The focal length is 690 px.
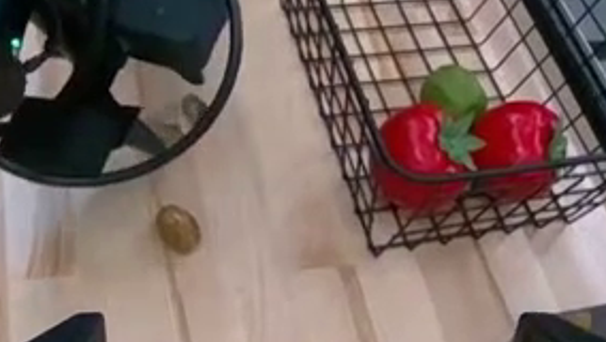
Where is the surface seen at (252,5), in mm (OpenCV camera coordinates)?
(-42, -134, 585)

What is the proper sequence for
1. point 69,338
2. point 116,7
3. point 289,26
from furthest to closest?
point 289,26 → point 116,7 → point 69,338

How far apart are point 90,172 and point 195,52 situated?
8.5 centimetres

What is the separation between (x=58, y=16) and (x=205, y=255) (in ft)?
0.557

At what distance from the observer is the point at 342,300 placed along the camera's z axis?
0.445 m

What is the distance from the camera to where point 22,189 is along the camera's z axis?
44.7 centimetres

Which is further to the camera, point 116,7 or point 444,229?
point 444,229

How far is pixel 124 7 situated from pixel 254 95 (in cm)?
18.5

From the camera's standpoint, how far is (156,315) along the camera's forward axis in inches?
16.35

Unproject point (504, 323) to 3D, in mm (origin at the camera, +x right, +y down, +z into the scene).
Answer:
(131, 100, 456)

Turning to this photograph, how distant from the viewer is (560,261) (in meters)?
0.493

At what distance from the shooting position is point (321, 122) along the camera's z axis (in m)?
0.526

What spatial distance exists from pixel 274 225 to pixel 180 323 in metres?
0.094

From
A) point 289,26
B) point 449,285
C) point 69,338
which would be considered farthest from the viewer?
point 289,26

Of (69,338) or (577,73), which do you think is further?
(577,73)

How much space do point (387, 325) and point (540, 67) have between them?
0.281 metres

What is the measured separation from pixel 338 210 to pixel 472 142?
3.91 inches

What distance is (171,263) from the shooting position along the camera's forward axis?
43.6 centimetres

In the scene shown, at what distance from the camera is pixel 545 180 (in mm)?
475

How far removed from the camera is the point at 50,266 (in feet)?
1.378

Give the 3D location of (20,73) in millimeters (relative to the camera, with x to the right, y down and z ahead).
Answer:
(-122, -42, 299)

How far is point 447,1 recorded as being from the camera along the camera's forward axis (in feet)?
2.071

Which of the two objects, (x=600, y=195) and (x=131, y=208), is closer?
(x=131, y=208)
